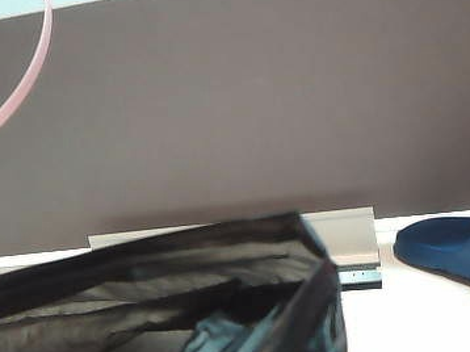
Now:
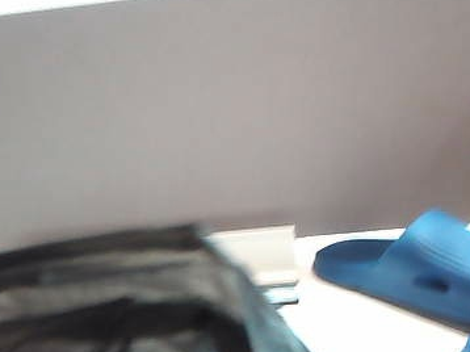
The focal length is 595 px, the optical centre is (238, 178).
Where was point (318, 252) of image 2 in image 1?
[399, 233]
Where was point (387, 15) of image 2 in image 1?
out of view
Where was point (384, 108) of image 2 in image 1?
[468, 80]
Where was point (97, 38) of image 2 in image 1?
[167, 23]
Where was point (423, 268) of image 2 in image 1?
out of view
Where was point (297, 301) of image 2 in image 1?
[379, 285]
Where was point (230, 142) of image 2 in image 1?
[304, 123]
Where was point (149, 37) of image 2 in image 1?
[218, 19]
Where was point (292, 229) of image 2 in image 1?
[371, 210]
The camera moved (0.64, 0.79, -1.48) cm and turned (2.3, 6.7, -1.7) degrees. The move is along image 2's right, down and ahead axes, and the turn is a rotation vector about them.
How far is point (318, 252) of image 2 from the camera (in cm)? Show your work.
In image 1: (399, 233)
Lens distortion: small
With the camera's turn undone = (399, 233) rotated by (-2.3, -6.7, 1.7) degrees = (325, 259)
Disparity in x = 325 - 318 = 7 px, too small to triangulate
Estimated depth ≈ 73.9 cm
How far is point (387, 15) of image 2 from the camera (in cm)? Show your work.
In image 1: out of view, so can't triangulate
Estimated depth ≈ 67.8 cm
